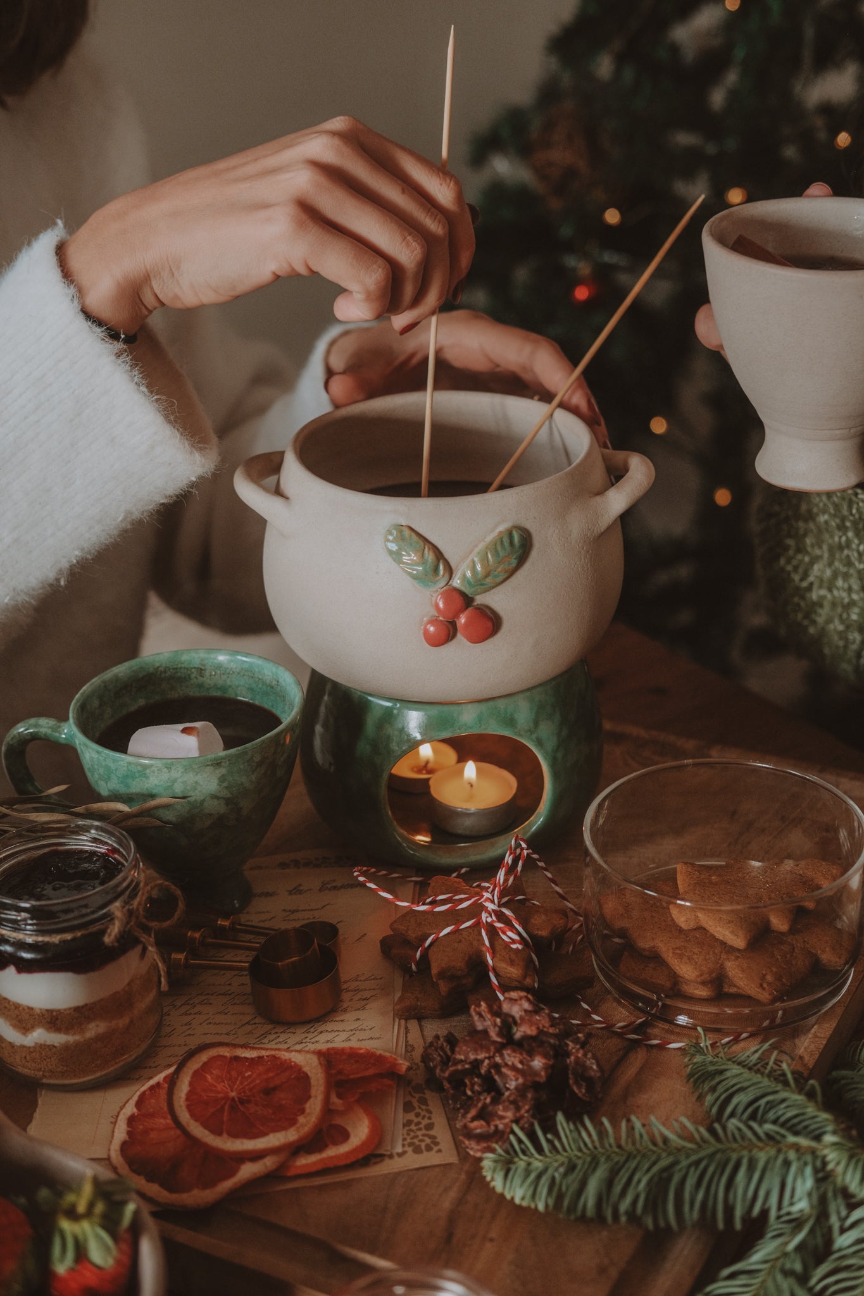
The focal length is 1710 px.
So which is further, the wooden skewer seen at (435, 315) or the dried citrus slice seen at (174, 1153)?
wooden skewer
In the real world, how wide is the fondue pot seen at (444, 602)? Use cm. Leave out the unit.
19.9
